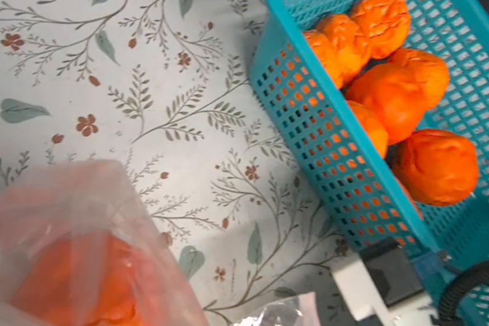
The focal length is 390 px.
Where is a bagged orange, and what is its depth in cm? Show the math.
Pixel: (423, 64)
Endpoints: (406, 48), (443, 95)
Apparent size = √((443 − 406)² + (95 − 48)²) = 60 px
Actual size ≈ 5.8 cm
Depth = focal length × actual size ÷ apparent size = 390 × 5.8 ÷ 60 = 37.7 cm
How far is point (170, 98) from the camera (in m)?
0.340
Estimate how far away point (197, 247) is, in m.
0.304
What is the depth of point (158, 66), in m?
0.346
